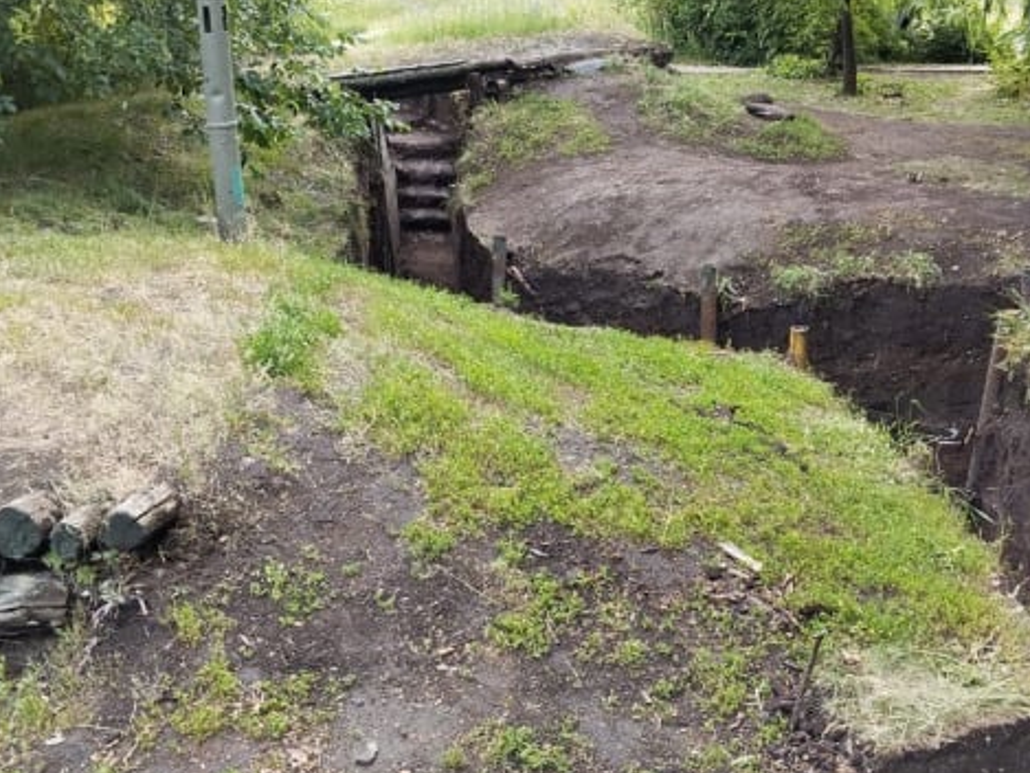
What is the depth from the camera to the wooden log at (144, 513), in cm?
445.3
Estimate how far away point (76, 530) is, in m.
4.359
